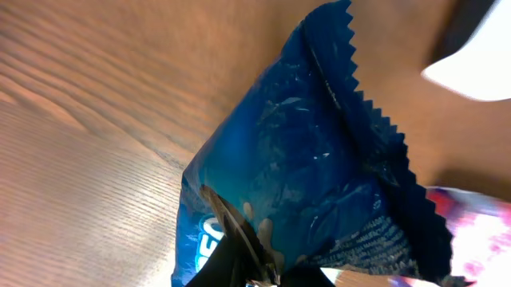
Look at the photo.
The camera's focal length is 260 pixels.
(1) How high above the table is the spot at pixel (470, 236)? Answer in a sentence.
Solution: It's 2.3 inches up.
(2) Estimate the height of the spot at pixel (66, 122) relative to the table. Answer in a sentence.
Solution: Its height is 0.0 inches.
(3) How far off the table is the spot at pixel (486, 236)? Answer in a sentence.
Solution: Its height is 2.3 inches.
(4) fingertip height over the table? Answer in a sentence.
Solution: I'd estimate 6.2 inches.
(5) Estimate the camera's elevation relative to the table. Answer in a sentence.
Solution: It's 9.7 inches up.
